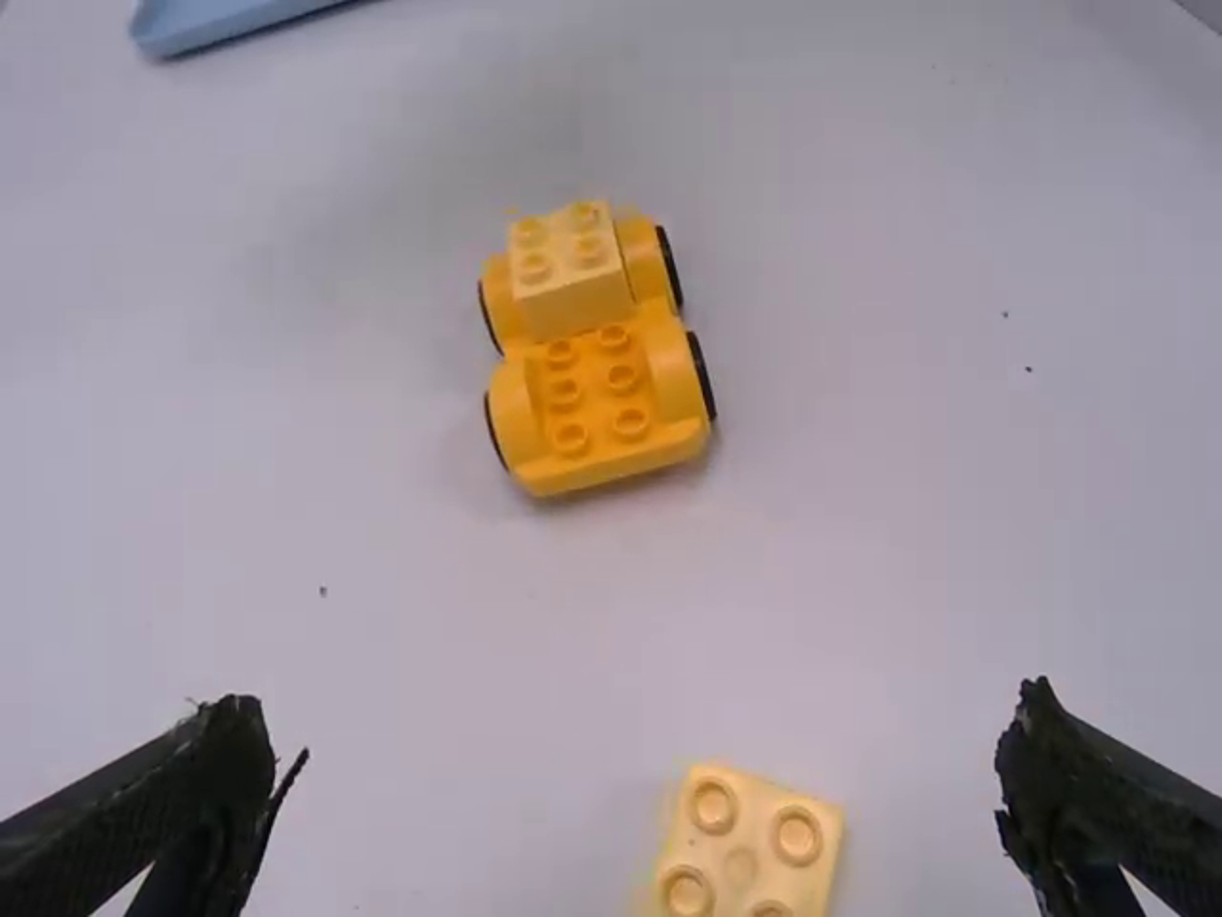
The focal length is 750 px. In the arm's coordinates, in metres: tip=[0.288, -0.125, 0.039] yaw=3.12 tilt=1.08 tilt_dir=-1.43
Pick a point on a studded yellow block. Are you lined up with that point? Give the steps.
Studded yellow block: at (753, 849)
Where the gripper would land if lowered straight down: (715, 811)
Gap right in the image ≈ 0.006 m
Gap up in the image ≈ -0.006 m
Image right, in the arm's axes = (cos(yaw), sin(yaw)) = (cos(3.12), sin(3.12)) = (-1.000, 0.022)
Image up, in the arm's axes = (-sin(yaw), cos(yaw)) = (-0.022, -1.000)
Move = gap right × image right + gap up × image up = 0.006 × (-1.000, 0.022) + (-0.006) × (-0.022, -1.000) = (-0.006, 0.006) m
Goal = tip + move = (0.288, -0.125) + (-0.006, 0.006) = (0.282, -0.119) m
Length of the move = √((-0.006)² + 0.006²) = 0.008 m
Lined up (within 0.02 m)? 0.008 < 0.02, so yes
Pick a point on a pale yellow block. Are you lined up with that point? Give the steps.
Pale yellow block: at (566, 262)
Where the gripper would land if lowered straight down: (715, 811)
Gap right in the image ≈ -0.028 m
Gap up in the image ≈ 0.137 m
Image right, in the arm's axes = (cos(yaw), sin(yaw)) = (cos(3.12), sin(3.12)) = (-1.000, 0.022)
Image up, in the arm's axes = (-sin(yaw), cos(yaw)) = (-0.022, -1.000)
Move = gap right × image right + gap up × image up = -0.028 × (-1.000, 0.022) + 0.137 × (-0.022, -1.000) = (0.025, -0.138) m
Goal = tip + move = (0.288, -0.125) + (0.025, -0.138) = (0.313, -0.263) m
Length of the move = √(0.025² + (-0.138)²) = 0.140 m
Lined up (within 0.02 m)? 0.140 ≥ 0.02, so no
